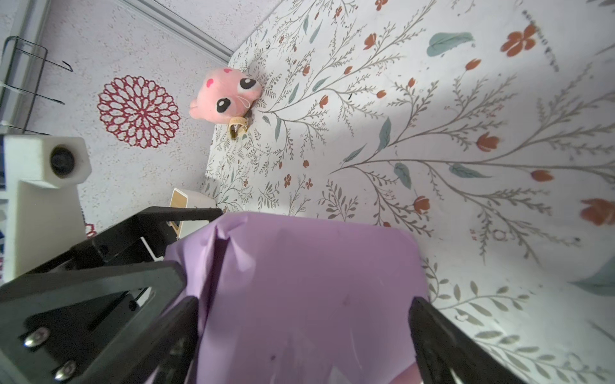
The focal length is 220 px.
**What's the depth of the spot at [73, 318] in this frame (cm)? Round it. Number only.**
11

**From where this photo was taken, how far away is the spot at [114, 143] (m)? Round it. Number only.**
0.53

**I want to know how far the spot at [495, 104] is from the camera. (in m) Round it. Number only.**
0.14

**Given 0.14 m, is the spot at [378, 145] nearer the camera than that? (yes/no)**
No.

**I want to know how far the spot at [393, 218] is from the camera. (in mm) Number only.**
172

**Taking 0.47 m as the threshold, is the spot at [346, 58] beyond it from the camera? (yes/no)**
No.

